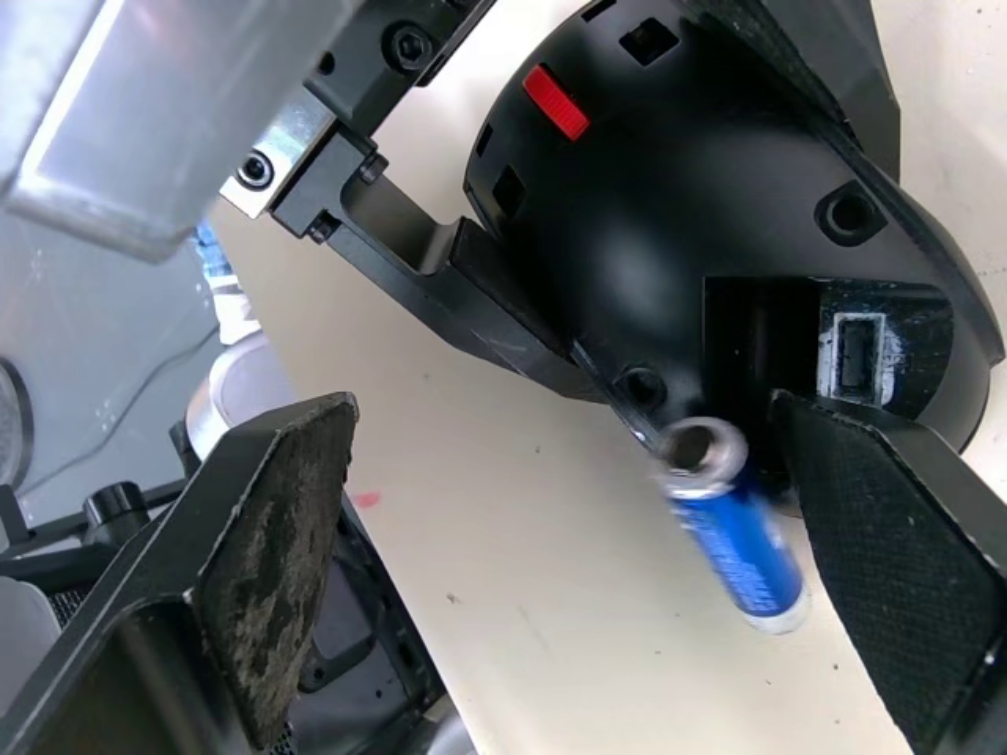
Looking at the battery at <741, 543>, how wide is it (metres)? 0.012m
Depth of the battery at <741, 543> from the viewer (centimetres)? 9.5cm
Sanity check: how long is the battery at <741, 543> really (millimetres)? 39mm
